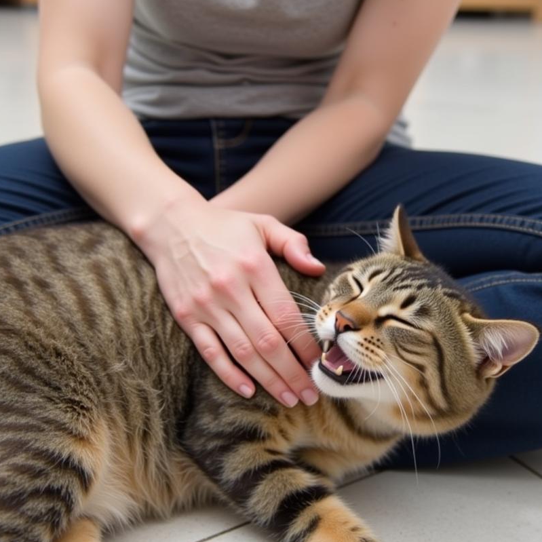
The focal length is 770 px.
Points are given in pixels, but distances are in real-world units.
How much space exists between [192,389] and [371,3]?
830 millimetres

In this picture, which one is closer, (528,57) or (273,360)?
(273,360)

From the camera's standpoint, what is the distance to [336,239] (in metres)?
1.50

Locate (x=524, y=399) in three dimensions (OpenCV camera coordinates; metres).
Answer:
(0.41, 0.21, 1.24)

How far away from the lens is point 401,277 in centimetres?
121

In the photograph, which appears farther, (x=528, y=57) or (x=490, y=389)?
(x=528, y=57)

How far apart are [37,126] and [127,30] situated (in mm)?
1729

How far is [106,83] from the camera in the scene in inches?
57.0

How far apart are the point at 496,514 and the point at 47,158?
1.04 metres

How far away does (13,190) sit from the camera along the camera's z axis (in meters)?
1.43

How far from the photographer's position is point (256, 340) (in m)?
1.14

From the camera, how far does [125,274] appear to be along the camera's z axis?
1251mm

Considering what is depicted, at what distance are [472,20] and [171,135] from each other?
297 inches

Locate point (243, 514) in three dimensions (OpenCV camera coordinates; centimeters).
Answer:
(-4, 36, 112)

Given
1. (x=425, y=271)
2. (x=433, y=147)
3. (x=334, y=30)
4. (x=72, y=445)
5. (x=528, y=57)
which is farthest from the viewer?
(x=528, y=57)

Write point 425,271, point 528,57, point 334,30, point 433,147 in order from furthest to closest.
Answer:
point 528,57, point 433,147, point 334,30, point 425,271

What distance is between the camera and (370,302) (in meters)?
1.16

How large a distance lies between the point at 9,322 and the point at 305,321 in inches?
17.2

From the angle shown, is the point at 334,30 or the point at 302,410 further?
the point at 334,30

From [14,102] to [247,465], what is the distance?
2815 mm

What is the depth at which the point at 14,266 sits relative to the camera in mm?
1177

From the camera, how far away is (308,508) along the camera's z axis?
1100mm

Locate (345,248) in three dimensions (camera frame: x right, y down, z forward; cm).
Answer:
(14, -4, 150)
